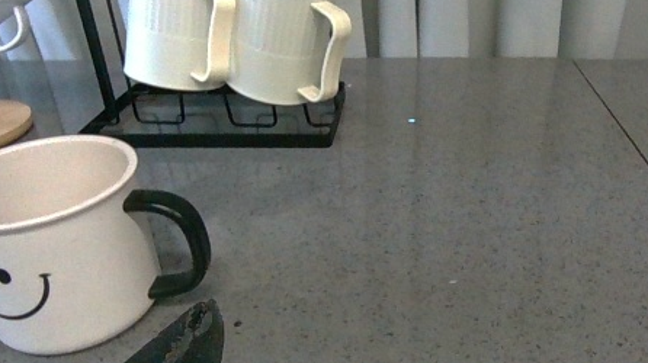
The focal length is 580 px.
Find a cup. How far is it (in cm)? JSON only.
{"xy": [39, 219], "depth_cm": 25.8}
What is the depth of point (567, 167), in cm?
47.4
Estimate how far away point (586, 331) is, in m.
0.31
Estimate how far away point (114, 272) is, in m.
0.29
